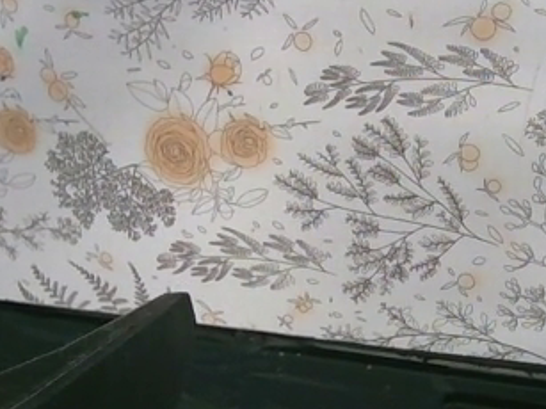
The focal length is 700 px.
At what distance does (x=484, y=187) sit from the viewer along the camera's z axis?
33.7 centimetres

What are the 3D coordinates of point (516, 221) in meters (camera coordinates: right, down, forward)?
(0.121, 0.008, 0.335)

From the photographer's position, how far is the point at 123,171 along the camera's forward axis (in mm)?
420

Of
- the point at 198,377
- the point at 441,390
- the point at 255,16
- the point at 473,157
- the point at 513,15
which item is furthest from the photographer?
the point at 198,377

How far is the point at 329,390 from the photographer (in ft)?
1.362

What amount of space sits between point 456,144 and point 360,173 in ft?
0.174

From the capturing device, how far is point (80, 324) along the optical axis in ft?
1.557

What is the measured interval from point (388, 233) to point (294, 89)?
0.292 ft

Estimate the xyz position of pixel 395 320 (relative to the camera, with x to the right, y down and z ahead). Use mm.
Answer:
(68, 65, 382)

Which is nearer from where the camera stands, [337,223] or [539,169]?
[539,169]

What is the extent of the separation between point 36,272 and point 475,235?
0.928 ft

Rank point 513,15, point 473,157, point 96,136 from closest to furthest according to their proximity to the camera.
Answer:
point 513,15, point 473,157, point 96,136

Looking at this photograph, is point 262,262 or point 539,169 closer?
point 539,169

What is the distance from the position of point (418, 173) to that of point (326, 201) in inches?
2.12

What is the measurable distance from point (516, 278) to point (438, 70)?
0.373ft

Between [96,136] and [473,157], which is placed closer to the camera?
[473,157]

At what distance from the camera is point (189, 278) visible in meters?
0.427

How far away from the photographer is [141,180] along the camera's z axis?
1.368 ft

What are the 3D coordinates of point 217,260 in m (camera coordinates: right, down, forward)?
(-0.030, 0.032, 0.415)

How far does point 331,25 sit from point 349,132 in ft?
0.175

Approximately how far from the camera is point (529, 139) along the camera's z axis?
1.050 ft

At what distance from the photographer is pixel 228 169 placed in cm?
39.2

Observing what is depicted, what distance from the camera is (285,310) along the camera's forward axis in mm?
408
